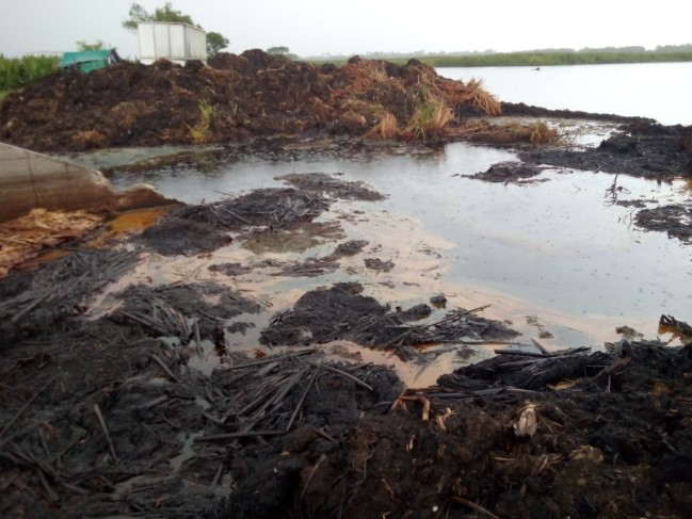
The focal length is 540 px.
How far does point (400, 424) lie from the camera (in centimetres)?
282

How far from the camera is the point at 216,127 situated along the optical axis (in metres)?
15.8

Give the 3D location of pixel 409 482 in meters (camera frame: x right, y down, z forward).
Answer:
(0.30, 1.03, 2.51)

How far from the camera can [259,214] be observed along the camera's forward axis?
320 inches

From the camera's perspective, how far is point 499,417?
301 centimetres

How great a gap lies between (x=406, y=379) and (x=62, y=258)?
444 cm

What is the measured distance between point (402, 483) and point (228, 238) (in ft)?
17.1

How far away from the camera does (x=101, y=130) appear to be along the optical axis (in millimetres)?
14694

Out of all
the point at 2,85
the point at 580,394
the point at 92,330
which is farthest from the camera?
the point at 2,85

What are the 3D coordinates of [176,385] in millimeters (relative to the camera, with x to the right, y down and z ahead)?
(-1250, 928, 3986)

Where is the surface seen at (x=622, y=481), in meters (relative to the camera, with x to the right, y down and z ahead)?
(1.28, 1.03, 2.50)

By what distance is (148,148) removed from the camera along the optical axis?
47.1 ft

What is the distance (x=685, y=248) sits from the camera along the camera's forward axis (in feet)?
22.8

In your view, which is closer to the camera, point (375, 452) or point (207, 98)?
point (375, 452)

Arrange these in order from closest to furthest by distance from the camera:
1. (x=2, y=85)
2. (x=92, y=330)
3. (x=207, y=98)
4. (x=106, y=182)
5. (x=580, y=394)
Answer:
(x=580, y=394)
(x=92, y=330)
(x=106, y=182)
(x=207, y=98)
(x=2, y=85)

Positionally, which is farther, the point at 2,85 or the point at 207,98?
the point at 2,85

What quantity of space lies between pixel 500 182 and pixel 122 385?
8410 mm

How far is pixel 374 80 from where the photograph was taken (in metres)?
19.5

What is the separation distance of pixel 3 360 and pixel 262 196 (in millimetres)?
5208

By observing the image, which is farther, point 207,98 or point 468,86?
point 468,86

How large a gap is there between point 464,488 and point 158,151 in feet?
43.5

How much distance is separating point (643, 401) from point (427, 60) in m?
57.0

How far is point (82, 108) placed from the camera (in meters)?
16.0
